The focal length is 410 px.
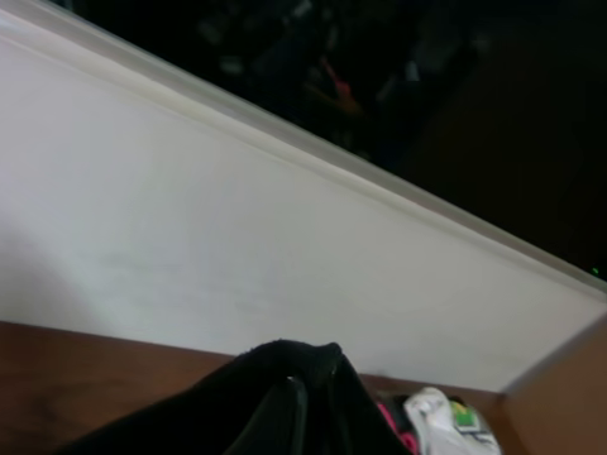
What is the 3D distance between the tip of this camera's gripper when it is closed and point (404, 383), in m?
0.857

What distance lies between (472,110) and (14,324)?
706mm

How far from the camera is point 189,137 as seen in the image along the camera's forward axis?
42.3 centimetres

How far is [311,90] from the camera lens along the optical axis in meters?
0.561

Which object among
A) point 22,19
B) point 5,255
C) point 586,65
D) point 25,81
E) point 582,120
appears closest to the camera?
point 22,19

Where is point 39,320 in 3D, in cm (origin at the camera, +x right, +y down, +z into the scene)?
(-33.8, 12.0, 53.5)

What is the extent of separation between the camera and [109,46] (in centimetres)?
36.4

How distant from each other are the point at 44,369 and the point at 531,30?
2.609 feet

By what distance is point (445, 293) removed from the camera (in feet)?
2.294

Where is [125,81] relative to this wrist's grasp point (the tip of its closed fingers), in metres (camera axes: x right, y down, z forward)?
(-0.163, -0.166, 0.281)

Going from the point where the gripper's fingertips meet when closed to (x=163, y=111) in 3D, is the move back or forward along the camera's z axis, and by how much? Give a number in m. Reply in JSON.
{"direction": "forward", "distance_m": 0.306}

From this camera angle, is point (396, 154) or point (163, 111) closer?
point (163, 111)

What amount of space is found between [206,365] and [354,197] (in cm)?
35.0

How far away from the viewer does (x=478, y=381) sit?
3.141ft

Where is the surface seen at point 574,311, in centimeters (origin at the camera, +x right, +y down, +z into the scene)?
(57.6, 17.9, 84.5)

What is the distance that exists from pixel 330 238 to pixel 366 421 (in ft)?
1.619

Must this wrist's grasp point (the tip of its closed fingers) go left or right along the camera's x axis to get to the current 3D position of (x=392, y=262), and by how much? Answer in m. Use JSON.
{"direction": "right", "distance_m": 0.133}

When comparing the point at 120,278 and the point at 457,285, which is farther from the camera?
the point at 457,285

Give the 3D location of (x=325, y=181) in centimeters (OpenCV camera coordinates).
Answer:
(2.7, -5.5, 49.6)

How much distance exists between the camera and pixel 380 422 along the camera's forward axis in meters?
0.064

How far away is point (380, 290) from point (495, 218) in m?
0.292

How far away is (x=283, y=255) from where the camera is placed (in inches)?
21.96

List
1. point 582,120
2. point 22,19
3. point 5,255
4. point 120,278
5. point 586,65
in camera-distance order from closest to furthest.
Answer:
point 22,19 < point 5,255 < point 120,278 < point 586,65 < point 582,120

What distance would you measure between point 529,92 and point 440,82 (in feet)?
0.523

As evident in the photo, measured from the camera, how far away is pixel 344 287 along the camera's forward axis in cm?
62.9

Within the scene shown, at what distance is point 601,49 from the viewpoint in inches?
24.27

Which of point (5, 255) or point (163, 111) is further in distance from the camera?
point (5, 255)
